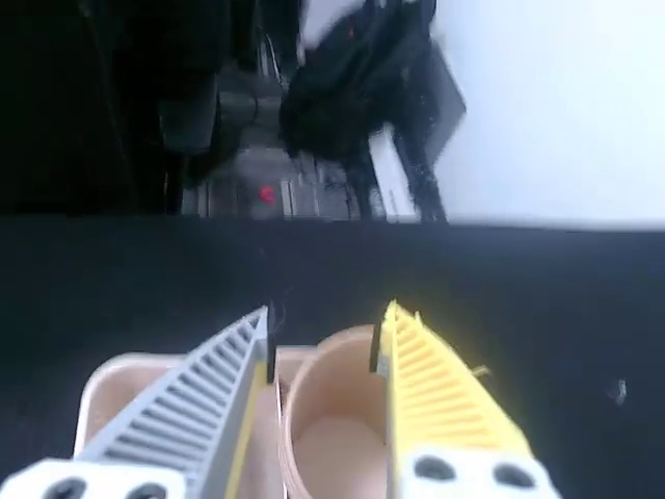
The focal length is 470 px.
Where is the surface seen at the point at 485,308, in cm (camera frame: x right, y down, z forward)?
(17.3, 6.8, 49.4)

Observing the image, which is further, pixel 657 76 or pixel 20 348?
pixel 657 76

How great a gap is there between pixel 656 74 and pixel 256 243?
60.4 centimetres

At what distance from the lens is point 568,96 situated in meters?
0.790

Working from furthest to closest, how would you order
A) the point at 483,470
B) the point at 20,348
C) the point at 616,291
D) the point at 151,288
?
the point at 616,291 > the point at 151,288 > the point at 20,348 > the point at 483,470

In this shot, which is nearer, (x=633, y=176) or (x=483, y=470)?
(x=483, y=470)

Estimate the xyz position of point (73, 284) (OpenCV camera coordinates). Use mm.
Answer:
(-209, 35, 402)

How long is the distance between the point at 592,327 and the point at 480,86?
64.7 cm

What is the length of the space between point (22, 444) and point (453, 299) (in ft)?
1.278

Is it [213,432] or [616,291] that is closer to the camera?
[213,432]

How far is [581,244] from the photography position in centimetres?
58.1

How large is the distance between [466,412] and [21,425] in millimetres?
350

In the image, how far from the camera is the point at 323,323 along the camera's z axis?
0.439 m

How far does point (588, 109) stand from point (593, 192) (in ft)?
0.436

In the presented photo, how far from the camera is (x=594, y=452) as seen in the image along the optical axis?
418 millimetres

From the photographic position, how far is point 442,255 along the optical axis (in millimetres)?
524

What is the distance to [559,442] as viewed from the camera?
1.365ft

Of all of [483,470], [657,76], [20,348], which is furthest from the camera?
[657,76]

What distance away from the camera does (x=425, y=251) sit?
0.521m

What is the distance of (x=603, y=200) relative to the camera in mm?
758

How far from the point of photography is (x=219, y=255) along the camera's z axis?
0.454 metres

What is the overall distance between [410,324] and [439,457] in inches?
1.87

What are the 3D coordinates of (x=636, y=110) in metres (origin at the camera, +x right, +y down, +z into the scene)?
(0.457, -0.192, 0.684)
